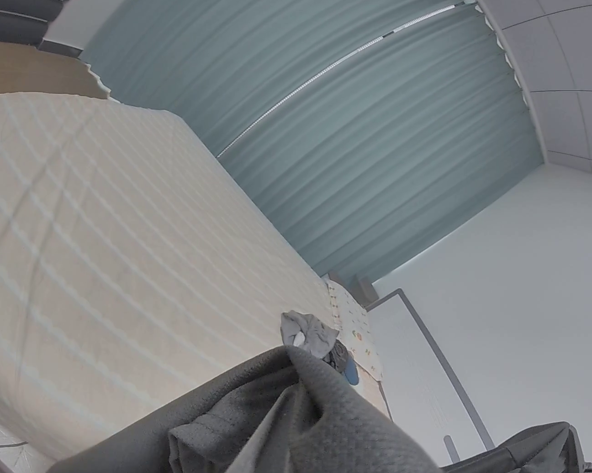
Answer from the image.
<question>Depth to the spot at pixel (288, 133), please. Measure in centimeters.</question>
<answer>Roughly 168.3 cm</answer>
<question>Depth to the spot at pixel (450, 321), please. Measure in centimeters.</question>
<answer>Roughly 126.2 cm</answer>
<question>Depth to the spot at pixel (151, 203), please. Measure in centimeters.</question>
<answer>Roughly 65.5 cm</answer>
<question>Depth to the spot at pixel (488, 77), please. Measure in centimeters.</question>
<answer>Roughly 143.2 cm</answer>
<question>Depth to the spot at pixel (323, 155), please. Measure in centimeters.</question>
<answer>Roughly 173.8 cm</answer>
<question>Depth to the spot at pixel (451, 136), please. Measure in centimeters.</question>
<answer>Roughly 164.6 cm</answer>
